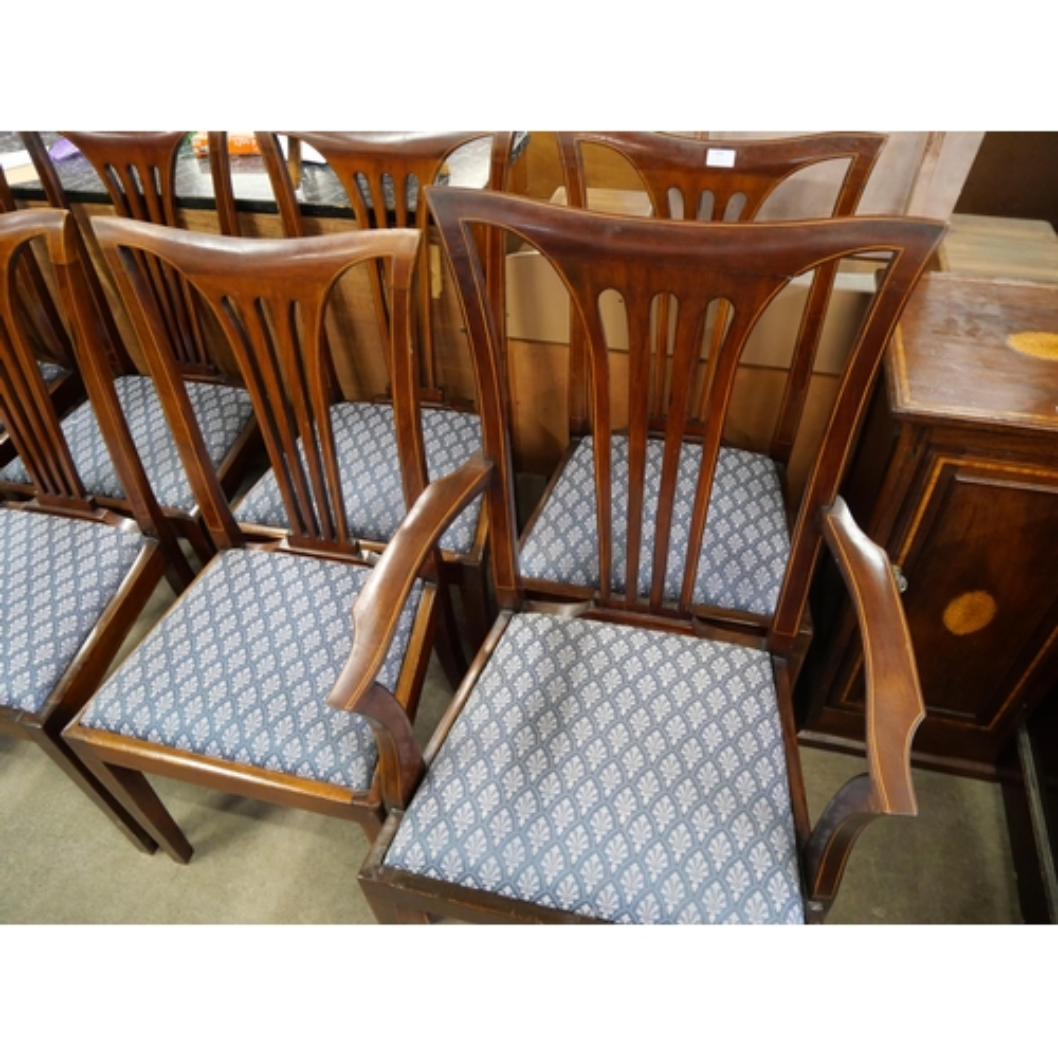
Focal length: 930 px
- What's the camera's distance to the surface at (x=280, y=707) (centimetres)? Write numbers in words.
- one hundred thirty centimetres
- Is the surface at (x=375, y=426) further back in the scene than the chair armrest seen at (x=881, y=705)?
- yes
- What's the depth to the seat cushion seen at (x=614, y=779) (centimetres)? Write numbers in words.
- one hundred seventeen centimetres
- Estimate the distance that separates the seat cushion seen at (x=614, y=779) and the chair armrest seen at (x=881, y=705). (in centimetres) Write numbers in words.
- thirty-six centimetres
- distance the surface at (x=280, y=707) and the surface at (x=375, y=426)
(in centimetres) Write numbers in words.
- sixty-three centimetres
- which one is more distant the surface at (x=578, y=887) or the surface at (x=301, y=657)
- the surface at (x=301, y=657)
